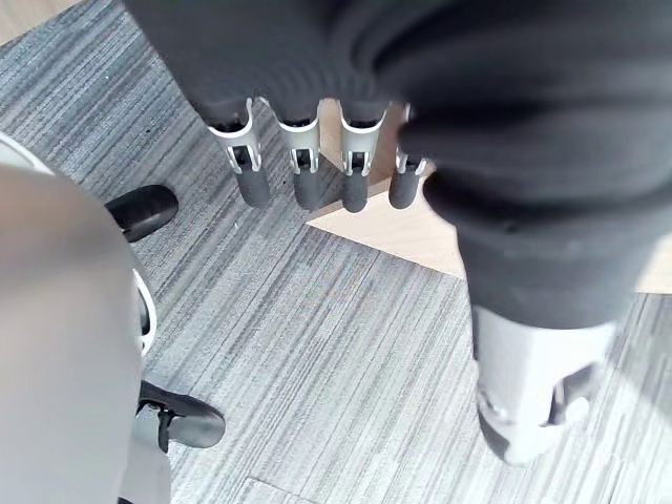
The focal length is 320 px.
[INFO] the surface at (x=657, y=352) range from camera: 48.3 inches
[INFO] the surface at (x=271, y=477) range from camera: 23.7 inches
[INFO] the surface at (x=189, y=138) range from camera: 21.7 inches
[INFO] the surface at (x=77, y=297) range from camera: 6.3 inches
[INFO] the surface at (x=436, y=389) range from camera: 30.1 inches
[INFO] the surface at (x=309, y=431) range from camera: 24.9 inches
